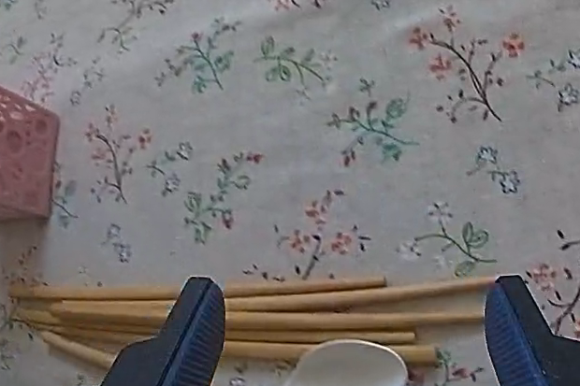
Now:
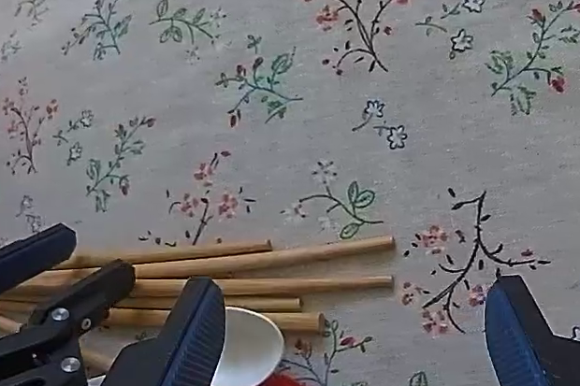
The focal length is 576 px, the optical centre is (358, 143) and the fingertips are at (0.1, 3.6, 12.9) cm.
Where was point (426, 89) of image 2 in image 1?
[535, 138]
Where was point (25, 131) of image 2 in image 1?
[113, 159]
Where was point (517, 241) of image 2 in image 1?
out of view
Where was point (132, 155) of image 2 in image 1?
[236, 190]
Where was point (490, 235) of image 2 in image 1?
out of view
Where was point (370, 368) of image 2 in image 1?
out of view
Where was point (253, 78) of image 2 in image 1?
[367, 120]
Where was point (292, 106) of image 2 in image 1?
[408, 150]
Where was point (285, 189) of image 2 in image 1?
[401, 228]
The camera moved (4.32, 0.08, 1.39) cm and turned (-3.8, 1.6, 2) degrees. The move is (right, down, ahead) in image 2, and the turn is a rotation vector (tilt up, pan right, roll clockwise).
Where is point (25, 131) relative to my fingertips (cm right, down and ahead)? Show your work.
Match in image 1: (113, 159)
Lens distortion: too large to triangulate
Depth by eye ≈ 29.6 cm
Right of the camera ≈ -19.5 cm
Down from the camera ≈ -0.7 cm
From the fingertips = (right, down, depth) − fingertips = (-19.5, -0.7, 29.6) − (0.1, 3.6, 12.9) = (-19.6, -4.3, 16.7) cm
Would the fingertips close on that exact spot? no
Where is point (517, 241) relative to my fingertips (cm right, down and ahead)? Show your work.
Match in image 1: out of view, so can't triangulate
Depth by eye ≈ 20.7 cm
Right of the camera ≈ 6.0 cm
Down from the camera ≈ 3.7 cm
From the fingertips = (right, down, depth) − fingertips = (6.0, 3.7, 20.7) − (0.1, 3.6, 12.9) = (5.9, 0.1, 7.8) cm
Would the fingertips close on that exact spot? no
